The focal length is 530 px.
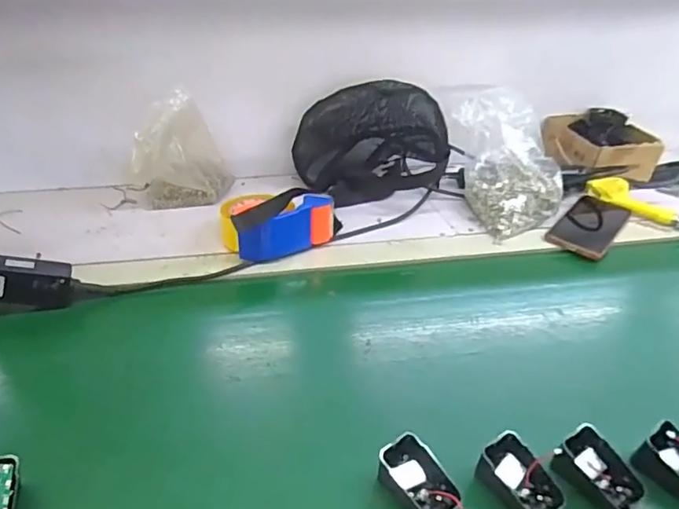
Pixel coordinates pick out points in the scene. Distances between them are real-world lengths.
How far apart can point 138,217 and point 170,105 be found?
17.6cm

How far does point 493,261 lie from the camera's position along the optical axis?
0.800 metres

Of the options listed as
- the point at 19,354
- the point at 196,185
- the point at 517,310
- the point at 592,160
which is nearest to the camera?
the point at 19,354

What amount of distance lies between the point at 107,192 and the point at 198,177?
0.158 meters

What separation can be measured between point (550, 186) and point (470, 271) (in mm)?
204

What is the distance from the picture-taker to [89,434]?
674 millimetres

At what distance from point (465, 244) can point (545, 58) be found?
1.605ft

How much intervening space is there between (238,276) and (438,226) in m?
0.327

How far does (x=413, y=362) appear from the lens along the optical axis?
2.050 ft

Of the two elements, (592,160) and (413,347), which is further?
(592,160)

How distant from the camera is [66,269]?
1.994 ft

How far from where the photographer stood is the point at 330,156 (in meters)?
0.941

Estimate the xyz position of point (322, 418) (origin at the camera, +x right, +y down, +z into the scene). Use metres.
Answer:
(-0.023, 0.196, 0.631)

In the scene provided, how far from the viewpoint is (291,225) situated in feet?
2.369

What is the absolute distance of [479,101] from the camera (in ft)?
2.819

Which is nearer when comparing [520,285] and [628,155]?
[520,285]

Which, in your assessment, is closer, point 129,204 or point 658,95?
point 129,204

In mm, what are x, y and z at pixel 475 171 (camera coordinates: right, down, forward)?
(209, -131, 898)

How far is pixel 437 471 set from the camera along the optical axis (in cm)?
47.3

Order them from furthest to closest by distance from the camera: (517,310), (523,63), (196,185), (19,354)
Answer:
(523,63) → (196,185) → (517,310) → (19,354)

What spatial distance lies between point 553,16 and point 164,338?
35.64 inches

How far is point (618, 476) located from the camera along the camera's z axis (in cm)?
50.3

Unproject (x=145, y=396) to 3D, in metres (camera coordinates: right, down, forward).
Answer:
(-0.277, 0.203, 0.716)
